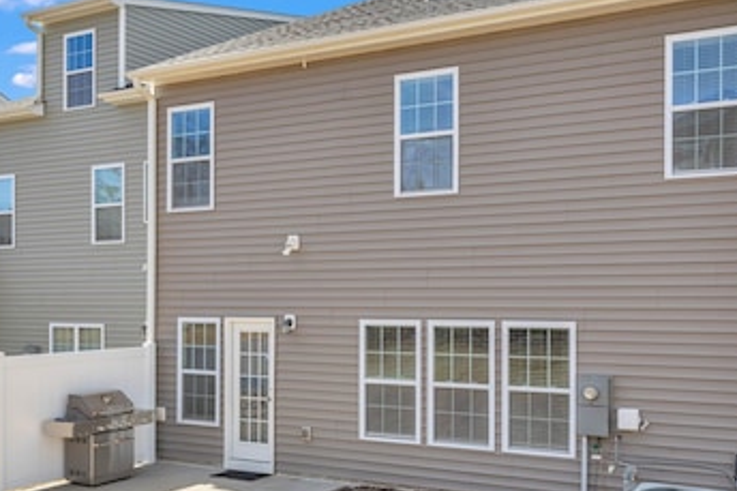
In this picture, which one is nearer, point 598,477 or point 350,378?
point 598,477

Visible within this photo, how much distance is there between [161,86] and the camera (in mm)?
11728

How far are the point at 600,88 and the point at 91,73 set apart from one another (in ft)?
33.0

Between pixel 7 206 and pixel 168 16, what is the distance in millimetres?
4870

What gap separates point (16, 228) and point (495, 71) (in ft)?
35.4

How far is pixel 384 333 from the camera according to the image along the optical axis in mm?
9454

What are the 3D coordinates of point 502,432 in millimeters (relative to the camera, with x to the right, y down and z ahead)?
(1499, 2081, 8516)

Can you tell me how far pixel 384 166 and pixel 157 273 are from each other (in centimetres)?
399

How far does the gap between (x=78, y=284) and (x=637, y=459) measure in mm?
10677

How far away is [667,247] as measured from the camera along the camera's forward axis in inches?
300

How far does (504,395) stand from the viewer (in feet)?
27.9

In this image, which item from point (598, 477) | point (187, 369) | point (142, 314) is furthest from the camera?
point (142, 314)

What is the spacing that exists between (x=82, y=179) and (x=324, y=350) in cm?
709

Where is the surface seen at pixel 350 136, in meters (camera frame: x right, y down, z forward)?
(-0.20, -1.35, 9.87)

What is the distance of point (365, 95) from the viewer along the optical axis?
9784mm

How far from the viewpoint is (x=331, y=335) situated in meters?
9.85

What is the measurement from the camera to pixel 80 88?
49.0 feet

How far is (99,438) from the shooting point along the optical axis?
999 centimetres

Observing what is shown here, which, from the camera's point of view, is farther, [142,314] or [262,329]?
[142,314]

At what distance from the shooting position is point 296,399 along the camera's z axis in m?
10.1

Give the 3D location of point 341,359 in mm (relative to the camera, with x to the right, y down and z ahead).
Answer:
(-312, 1415, 9744)

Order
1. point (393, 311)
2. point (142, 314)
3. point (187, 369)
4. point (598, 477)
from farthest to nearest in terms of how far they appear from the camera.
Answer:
point (142, 314), point (187, 369), point (393, 311), point (598, 477)

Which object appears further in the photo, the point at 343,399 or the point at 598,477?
the point at 343,399
